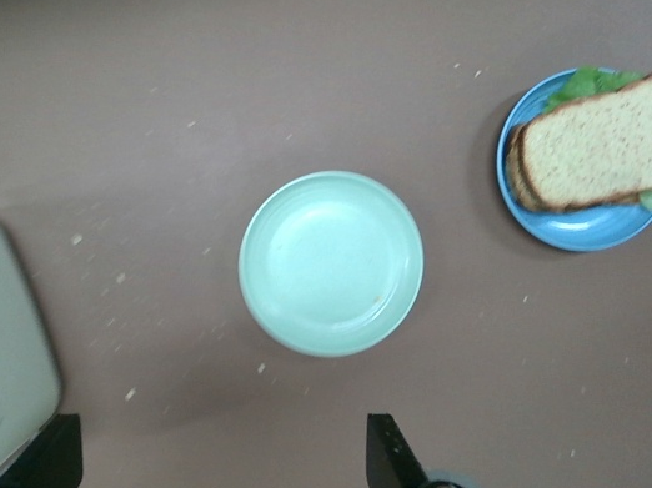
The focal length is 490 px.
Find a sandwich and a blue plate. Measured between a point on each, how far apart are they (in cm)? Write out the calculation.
Sandwich: at (578, 157), depth ≈ 49.9 cm
Blue plate: at (597, 229), depth ≈ 53.3 cm
Gap across the image ≈ 8.5 cm
Depth gap = 53.3 - 49.9 = 3.4 cm
Distance = √(gap across the image² + depth gap²) = √(8.5² + 3.4²) = 9.2 cm
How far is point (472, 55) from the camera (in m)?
0.536
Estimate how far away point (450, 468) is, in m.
0.553
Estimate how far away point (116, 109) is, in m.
0.532
